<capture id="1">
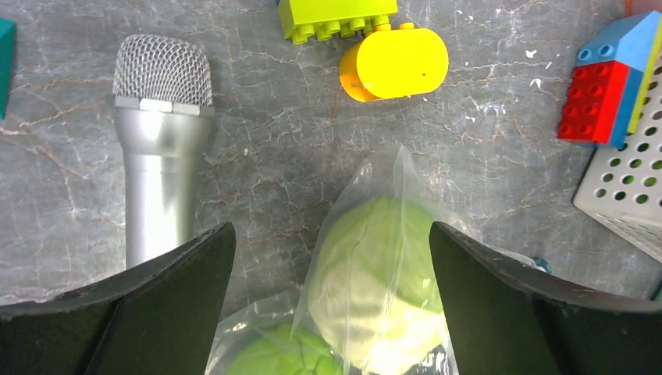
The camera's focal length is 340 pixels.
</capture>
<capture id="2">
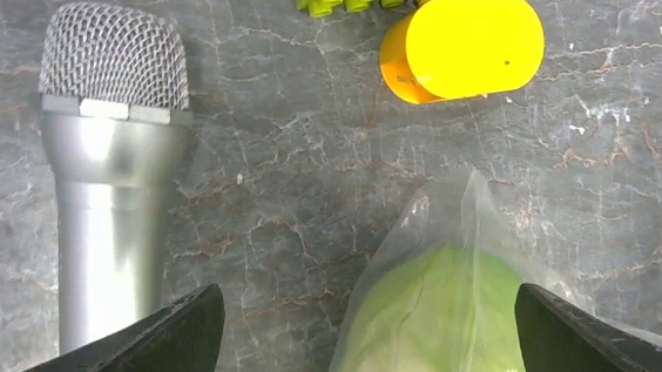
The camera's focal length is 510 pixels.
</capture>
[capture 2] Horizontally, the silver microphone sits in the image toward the left.
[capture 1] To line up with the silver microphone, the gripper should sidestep left.
